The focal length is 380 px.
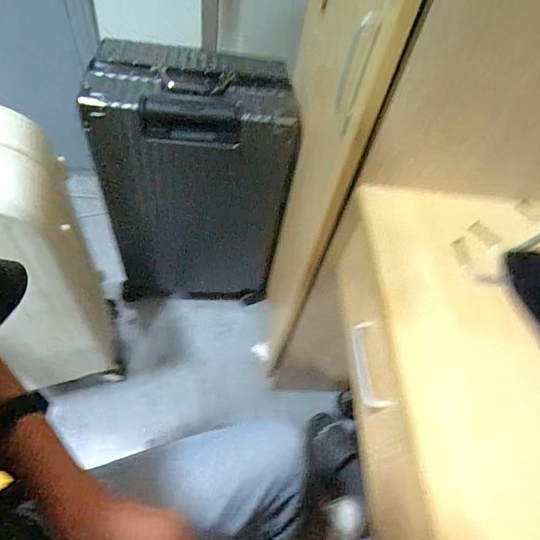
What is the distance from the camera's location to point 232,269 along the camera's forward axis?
113.0 cm

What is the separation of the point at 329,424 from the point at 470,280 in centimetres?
69.1

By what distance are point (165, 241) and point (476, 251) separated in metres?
0.797

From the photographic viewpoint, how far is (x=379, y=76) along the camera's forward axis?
41.9 cm

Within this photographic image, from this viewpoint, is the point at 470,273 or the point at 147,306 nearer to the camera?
the point at 470,273

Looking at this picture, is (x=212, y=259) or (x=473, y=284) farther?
(x=212, y=259)

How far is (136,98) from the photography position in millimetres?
764

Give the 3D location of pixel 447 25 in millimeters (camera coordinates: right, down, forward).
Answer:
(164, -226, 347)

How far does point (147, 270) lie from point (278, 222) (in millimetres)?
414

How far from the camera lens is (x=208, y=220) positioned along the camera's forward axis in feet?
3.166

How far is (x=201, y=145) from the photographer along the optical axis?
76.1cm

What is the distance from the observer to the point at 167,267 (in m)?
1.105

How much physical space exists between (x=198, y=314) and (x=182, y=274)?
133 mm

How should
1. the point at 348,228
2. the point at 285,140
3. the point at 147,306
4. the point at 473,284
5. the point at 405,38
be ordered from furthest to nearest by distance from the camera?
1. the point at 147,306
2. the point at 285,140
3. the point at 348,228
4. the point at 473,284
5. the point at 405,38

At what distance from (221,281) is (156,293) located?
200 mm

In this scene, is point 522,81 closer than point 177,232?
Yes

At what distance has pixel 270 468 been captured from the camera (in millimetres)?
500

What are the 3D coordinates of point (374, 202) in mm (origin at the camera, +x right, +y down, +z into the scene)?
(137, -89, 496)

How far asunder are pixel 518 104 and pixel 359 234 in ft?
0.783

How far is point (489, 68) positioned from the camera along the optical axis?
399 mm

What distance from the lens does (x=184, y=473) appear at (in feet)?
1.550

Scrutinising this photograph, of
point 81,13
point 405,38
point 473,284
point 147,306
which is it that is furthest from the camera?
point 147,306

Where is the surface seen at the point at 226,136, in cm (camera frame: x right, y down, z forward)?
(-8.7, -26.6, 75.0)
